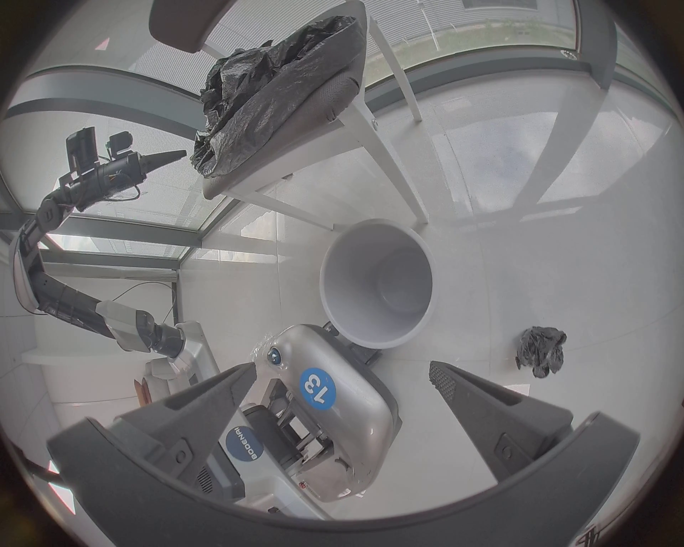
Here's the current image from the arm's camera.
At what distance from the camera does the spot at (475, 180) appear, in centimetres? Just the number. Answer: 38.9
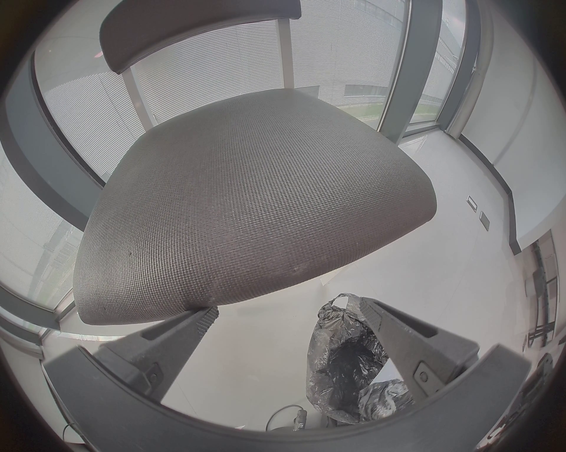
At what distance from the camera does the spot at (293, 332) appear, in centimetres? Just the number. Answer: 43.5
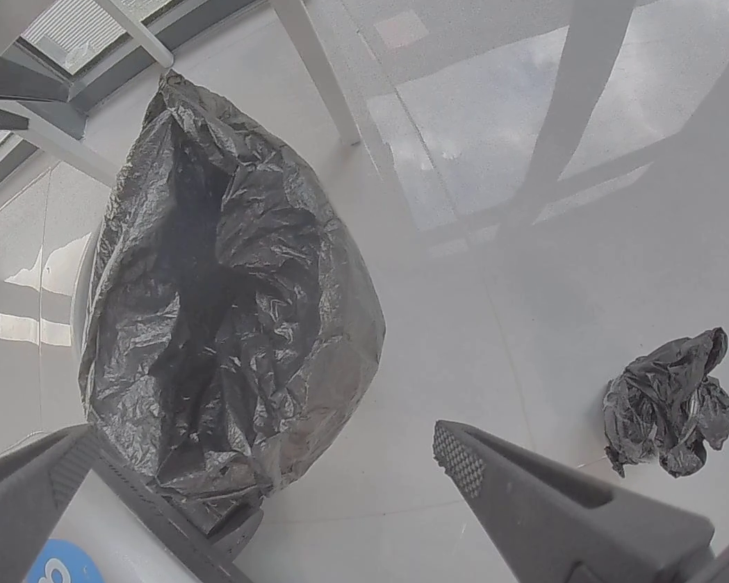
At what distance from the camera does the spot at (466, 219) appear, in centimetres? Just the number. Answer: 41.0
